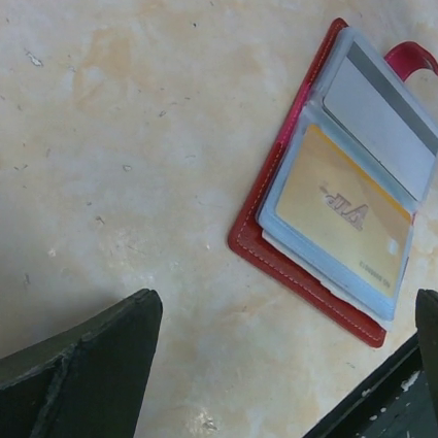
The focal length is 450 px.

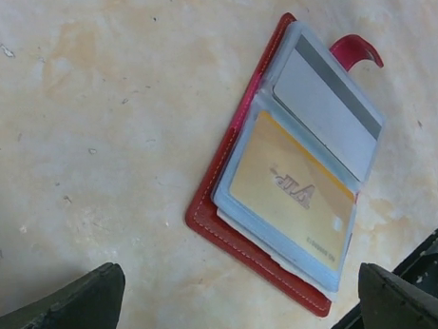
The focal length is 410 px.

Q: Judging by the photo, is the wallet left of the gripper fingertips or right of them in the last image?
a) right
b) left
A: a)
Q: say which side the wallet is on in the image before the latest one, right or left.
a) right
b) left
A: a)
